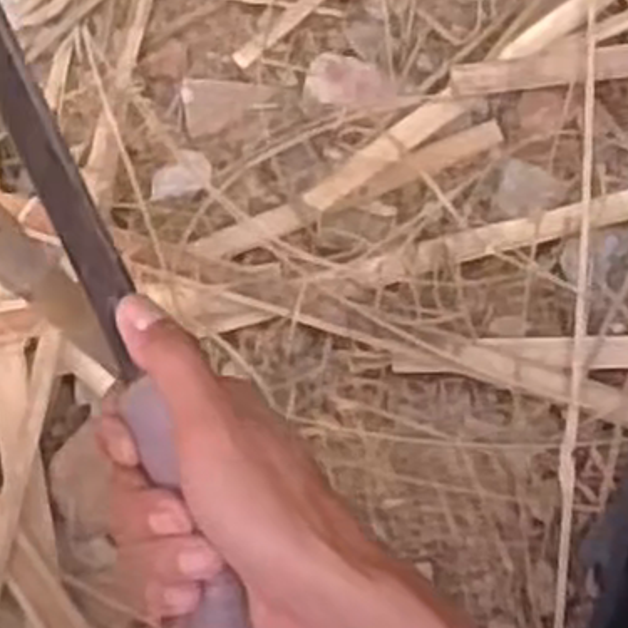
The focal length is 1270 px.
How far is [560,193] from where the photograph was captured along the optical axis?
1.008m

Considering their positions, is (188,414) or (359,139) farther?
(359,139)

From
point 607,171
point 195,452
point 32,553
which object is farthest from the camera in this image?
point 607,171

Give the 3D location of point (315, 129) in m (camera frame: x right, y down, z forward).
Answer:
(0.001, -0.145, 0.987)

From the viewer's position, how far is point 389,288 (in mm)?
968

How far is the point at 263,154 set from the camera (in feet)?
3.333

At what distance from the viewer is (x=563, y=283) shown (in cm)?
97.6

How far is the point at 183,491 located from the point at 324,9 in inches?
25.50

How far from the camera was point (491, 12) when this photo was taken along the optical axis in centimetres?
107.0

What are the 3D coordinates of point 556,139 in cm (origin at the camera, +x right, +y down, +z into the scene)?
(19.2, -13.8, 100.2)

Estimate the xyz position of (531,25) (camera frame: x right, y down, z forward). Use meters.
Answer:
(0.177, -0.234, 1.020)

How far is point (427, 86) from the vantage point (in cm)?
105.2

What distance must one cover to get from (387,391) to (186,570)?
0.502 meters

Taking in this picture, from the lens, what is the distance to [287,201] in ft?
3.336

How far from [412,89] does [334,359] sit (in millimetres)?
238

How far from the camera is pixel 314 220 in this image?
1.004 m

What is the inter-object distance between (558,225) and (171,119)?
1.085ft

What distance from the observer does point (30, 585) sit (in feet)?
2.927

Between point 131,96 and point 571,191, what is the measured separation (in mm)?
354

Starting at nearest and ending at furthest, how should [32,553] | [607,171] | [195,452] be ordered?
[195,452]
[32,553]
[607,171]

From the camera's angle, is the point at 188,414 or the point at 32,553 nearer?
the point at 188,414

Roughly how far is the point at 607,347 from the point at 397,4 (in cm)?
33.7
